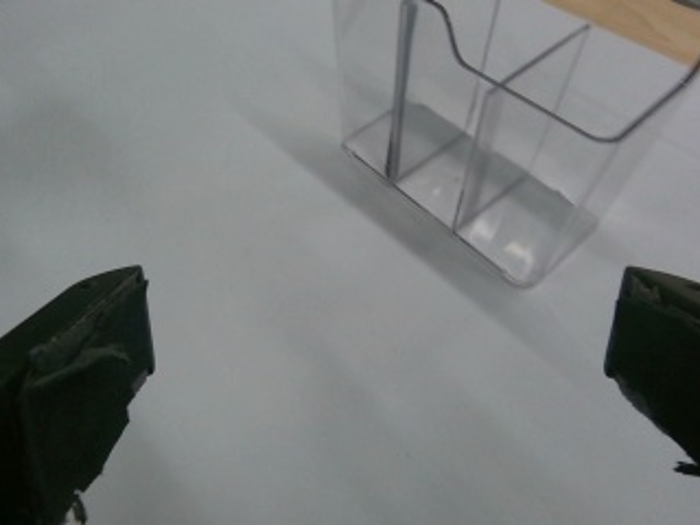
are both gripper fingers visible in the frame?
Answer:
Yes, both are.
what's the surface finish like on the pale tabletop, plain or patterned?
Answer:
Plain, no pattern
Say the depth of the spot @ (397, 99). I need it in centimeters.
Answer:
20.1
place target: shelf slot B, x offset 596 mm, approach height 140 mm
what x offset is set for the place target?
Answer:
596 mm
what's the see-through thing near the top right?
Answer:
It's a clear plastic organiser with dividers inside.
